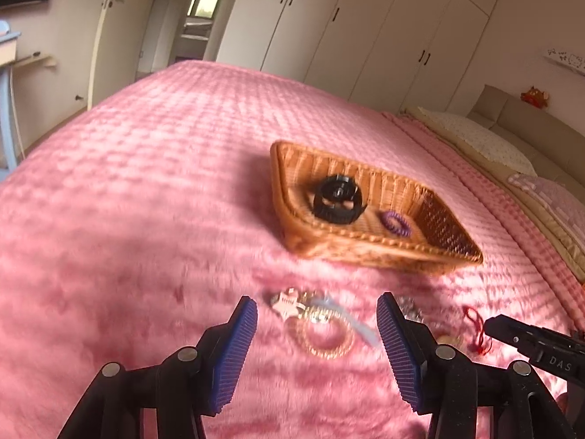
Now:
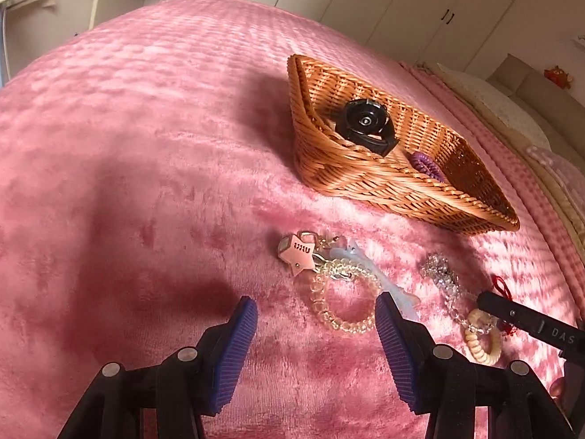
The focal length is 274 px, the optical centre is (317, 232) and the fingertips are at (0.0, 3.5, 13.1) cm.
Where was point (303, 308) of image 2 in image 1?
[291, 342]
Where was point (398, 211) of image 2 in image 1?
[369, 265]
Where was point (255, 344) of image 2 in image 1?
[257, 366]
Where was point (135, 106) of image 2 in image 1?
[154, 195]
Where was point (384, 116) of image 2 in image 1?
[353, 187]
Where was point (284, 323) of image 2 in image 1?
[278, 352]
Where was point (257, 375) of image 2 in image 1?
[260, 386]
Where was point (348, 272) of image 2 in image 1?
[324, 315]
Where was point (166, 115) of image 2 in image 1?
[179, 202]
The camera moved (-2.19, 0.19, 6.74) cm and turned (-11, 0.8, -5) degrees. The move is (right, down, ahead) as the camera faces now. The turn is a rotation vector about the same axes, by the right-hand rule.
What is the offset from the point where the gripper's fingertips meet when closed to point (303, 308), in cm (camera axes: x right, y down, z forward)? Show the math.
Match in image 1: (291, 342)
Lens distortion: too large to triangulate
Depth: about 14.8 cm
Right of the camera = (x - centre x) * depth / focal length = (303 - 317) * 14.8 / 274 = -0.8 cm
Down from the camera = (y - centre y) * depth / focal length = (308 - 232) * 14.8 / 274 = 4.1 cm
From the fingertips = (right, down, depth) - fingertips = (-0.8, 4.1, 14.8) - (0.0, 3.5, 13.1) = (-0.8, 0.6, 1.7) cm
Between the fingers? no
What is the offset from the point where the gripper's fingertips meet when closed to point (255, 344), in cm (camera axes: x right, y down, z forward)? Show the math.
Match in image 1: (257, 366)
Lens distortion: too large to triangulate
Depth: about 12.3 cm
Right of the camera: about -3.1 cm
Down from the camera: about 5.5 cm
From the fingertips = (right, down, depth) - fingertips = (-3.1, 5.5, 12.3) - (0.0, 3.5, 13.1) = (-3.1, 2.0, -0.8) cm
Between the fingers? maybe
